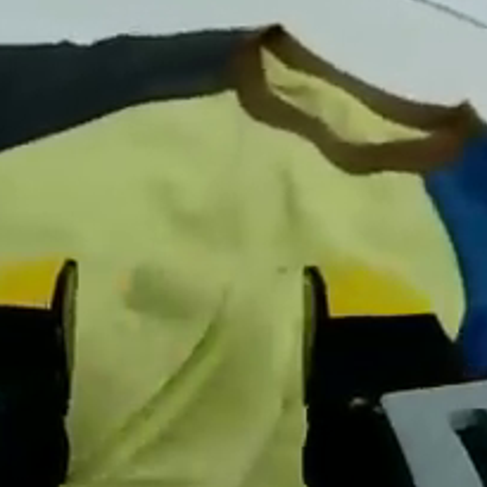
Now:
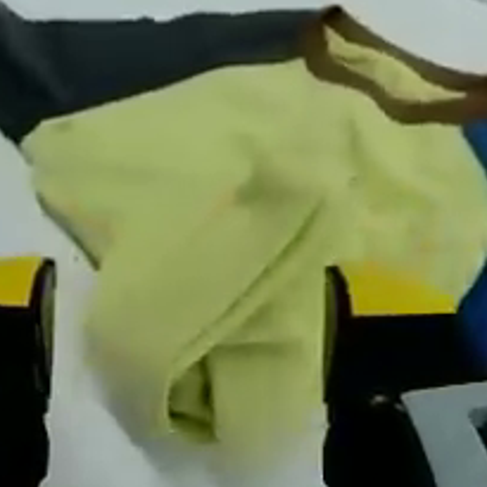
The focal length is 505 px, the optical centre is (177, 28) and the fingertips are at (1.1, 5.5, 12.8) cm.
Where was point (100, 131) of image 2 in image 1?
[6, 181]
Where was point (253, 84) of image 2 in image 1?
[177, 123]
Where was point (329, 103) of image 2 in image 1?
[262, 148]
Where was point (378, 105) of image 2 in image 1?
[321, 150]
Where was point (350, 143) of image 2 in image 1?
[285, 200]
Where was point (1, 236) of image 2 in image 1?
out of view
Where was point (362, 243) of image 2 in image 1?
[289, 337]
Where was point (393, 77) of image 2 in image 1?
[340, 112]
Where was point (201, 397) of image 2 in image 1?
out of view
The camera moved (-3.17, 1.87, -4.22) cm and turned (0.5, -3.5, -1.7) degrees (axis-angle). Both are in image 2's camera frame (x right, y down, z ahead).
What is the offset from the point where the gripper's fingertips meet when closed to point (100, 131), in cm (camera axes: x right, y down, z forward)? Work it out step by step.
Same point in image 1: (6, 181)
Lens distortion: too large to triangulate
Estimated depth ~ 29.7 cm
Right of the camera ~ -4.6 cm
Down from the camera ~ 6.2 cm
Offset = (right, down, depth) - fingertips = (-4.6, 6.2, 29.7) - (1.1, 5.5, 12.8) = (-5.7, 0.7, 16.9) cm
Would the fingertips close on that exact spot? no
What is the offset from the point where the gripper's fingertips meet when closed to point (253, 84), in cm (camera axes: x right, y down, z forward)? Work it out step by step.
Same point in image 1: (177, 123)
Lens distortion: small
Corrected for the turn = (177, 123) rotated by (-0.5, 3.5, 1.7) degrees = (205, 128)
Shift in x = 205 - 253 = -48 px
Pixels from centre = 205 - 177 = 28 px
Depth = (focal length * move right - pixels from centre * move ahead) / shift = (505 * (-3.17) - 28 * (-4.22)) / (-48) = (-1600.85 - (-118.16)) / (-48) = -1482.69 / (-48) = 30.9 cm
Right of the camera = (x - centre x) * depth / focal length = (253 - 177) * 30.9 / 505 = 4.7 cm
Down from the camera = (y - centre y) * depth / focal length = (84 - 28) * 30.9 / 505 = 3.4 cm
Offset = (right, down, depth) - fingertips = (4.7, 3.4, 30.9) - (1.1, 5.5, 12.8) = (3.6, -2.1, 18.1) cm
Would the fingertips close on that exact spot? no
